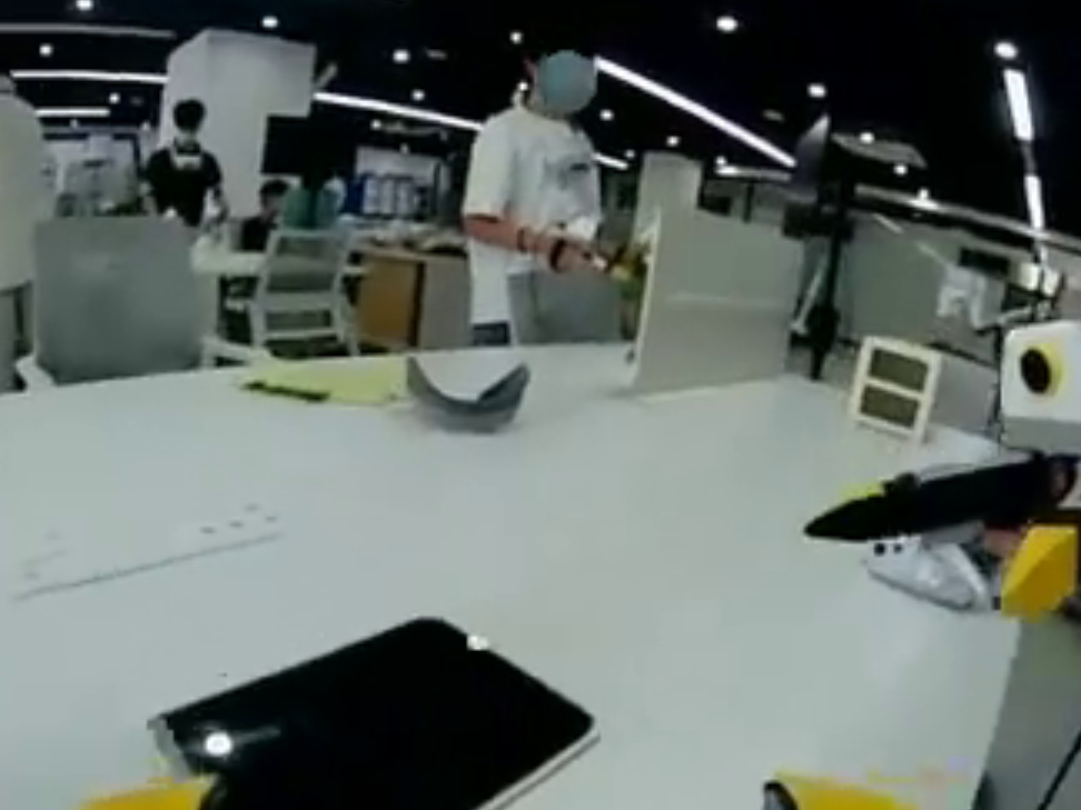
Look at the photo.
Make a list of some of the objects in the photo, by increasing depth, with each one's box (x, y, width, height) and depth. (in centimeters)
1. white power strip: [13, 507, 271, 93]; 54.1 cm
2. gray curved object: [407, 357, 123, 76]; 96.3 cm
3. gray office chair: [33, 217, 177, 166]; 153.2 cm
4. gray office chair: [207, 230, 147, 133]; 324.0 cm

